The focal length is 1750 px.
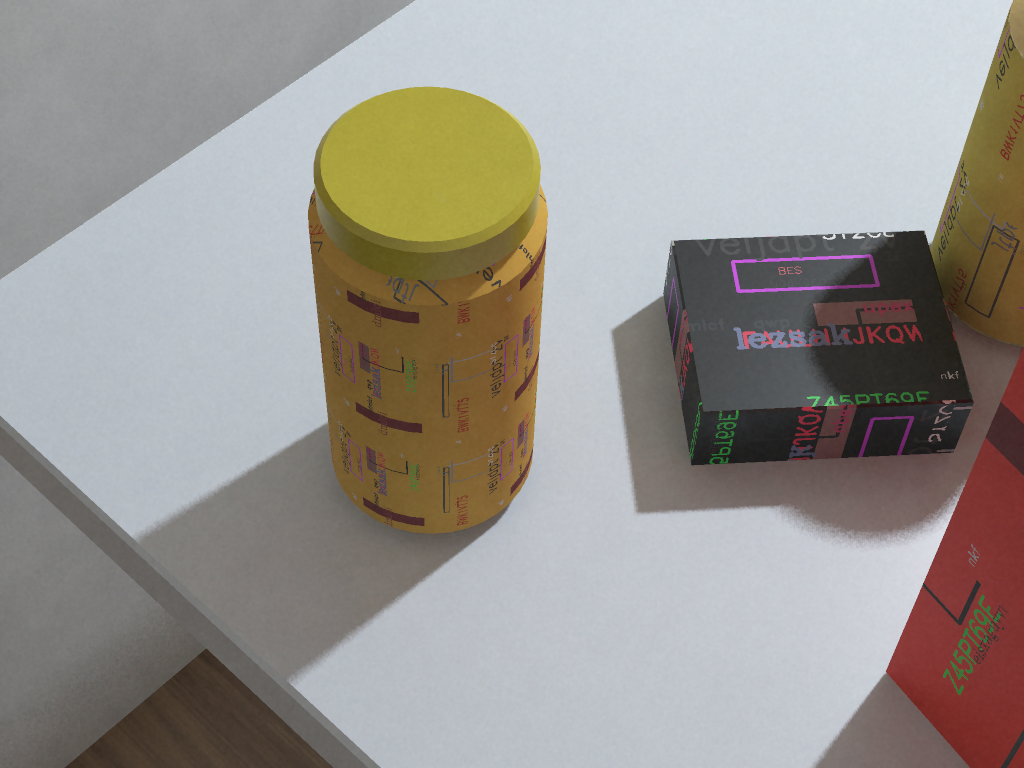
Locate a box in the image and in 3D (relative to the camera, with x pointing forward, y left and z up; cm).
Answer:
(813, 348), at (56.8, -9.8, 1.2)

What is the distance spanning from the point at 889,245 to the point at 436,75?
0.19 meters

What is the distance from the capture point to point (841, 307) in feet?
1.90

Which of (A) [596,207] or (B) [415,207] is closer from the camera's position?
(B) [415,207]

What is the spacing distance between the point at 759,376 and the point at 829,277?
5.0 centimetres

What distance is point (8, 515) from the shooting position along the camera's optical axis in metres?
1.00

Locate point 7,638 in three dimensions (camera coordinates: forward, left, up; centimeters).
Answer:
(107.2, 30.9, -15.6)

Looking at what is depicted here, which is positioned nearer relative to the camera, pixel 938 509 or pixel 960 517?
pixel 960 517

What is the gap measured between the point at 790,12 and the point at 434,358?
0.30m

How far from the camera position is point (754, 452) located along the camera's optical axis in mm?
571

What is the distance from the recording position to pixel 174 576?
54.6cm

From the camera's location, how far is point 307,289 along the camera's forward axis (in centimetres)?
61.6

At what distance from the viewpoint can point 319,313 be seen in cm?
49.7

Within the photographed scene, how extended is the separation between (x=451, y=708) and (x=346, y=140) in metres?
0.17

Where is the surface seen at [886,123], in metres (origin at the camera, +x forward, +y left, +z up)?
(0.673, -0.144, 0.100)

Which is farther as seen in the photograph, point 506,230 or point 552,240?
point 552,240

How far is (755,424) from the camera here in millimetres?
558

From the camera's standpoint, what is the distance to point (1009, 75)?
535mm
